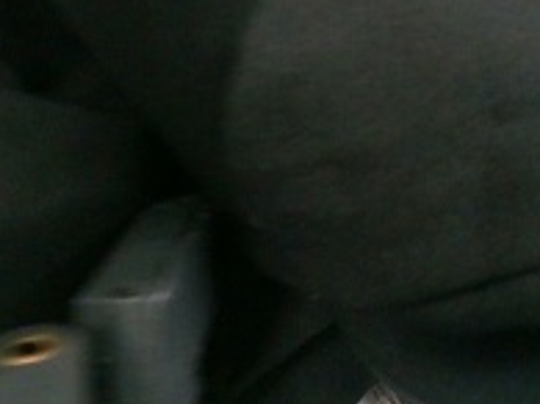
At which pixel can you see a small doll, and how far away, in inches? Not in the image.
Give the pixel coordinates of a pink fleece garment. Not found.
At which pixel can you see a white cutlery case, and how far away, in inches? Not in view.
